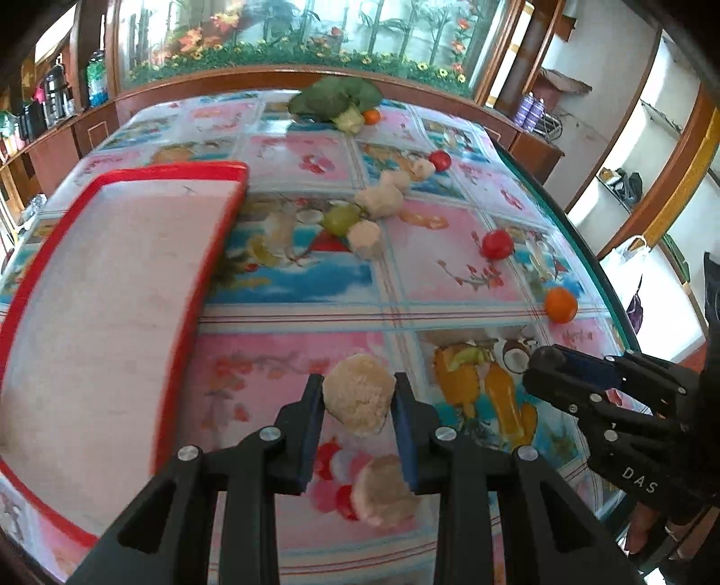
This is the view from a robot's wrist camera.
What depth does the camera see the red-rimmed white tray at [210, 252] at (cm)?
14.6 centimeters

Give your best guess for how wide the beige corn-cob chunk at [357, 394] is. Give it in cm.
2.8 centimeters

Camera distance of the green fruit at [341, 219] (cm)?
19.9 centimeters

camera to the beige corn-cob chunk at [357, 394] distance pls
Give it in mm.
97 millimeters

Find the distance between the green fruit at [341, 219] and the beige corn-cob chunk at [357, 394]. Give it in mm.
142 millimeters

